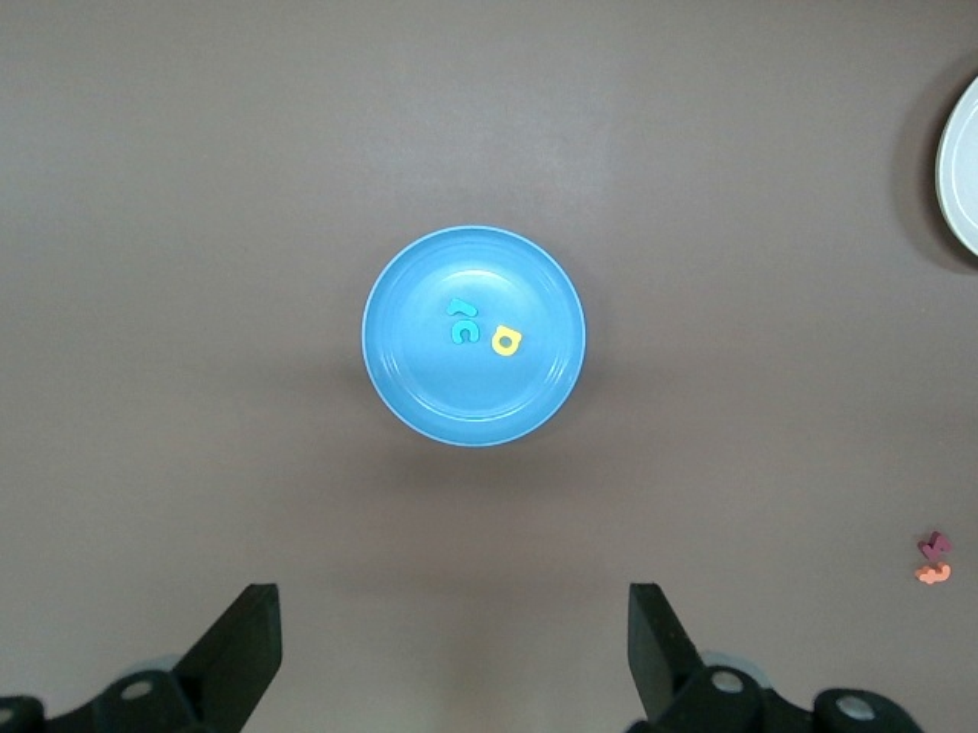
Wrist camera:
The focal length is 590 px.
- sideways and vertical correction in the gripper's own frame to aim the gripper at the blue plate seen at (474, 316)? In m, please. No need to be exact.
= left by 0.01 / up by 0.08
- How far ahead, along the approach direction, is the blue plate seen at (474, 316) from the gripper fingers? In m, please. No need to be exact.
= 0.38
